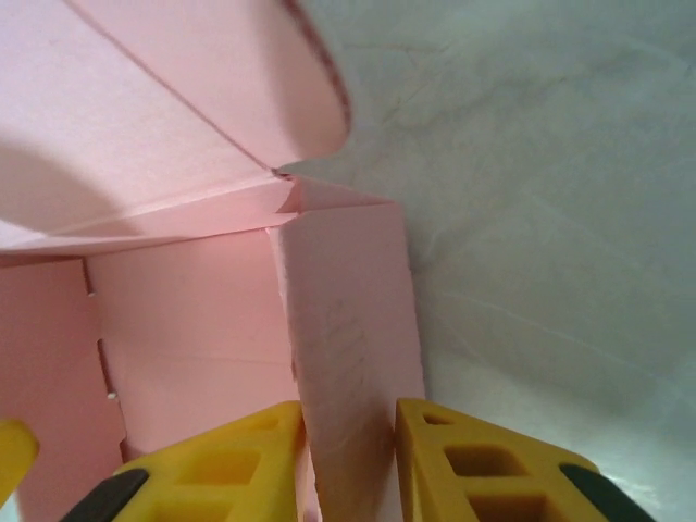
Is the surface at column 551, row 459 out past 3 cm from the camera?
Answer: yes
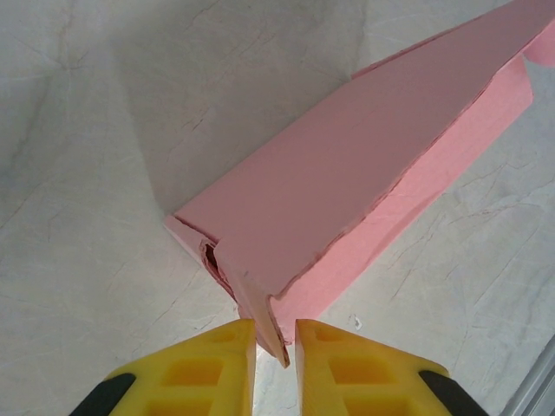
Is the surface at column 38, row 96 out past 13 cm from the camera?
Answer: yes
